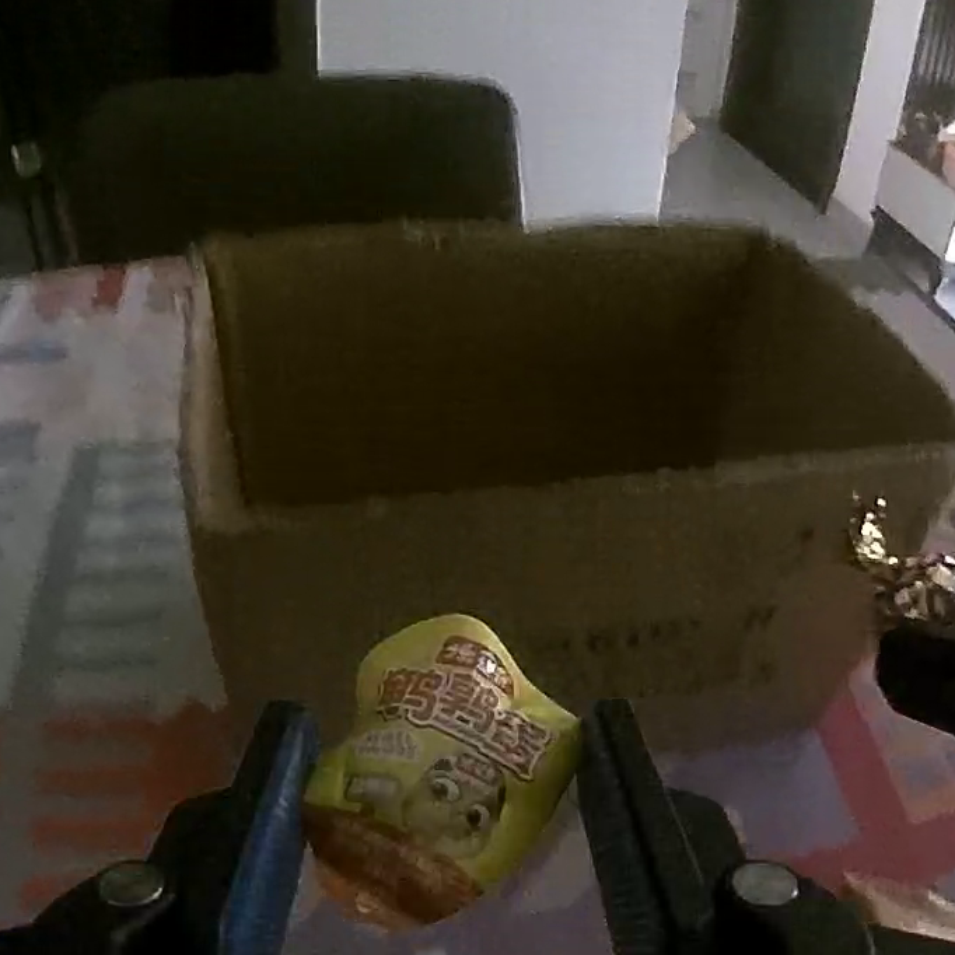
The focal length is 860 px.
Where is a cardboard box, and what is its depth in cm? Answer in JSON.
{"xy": [607, 443], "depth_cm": 38.7}
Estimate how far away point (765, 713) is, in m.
0.310
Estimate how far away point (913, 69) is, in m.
2.011
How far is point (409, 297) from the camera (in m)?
0.318
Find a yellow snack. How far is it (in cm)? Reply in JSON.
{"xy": [458, 758], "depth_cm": 11.2}
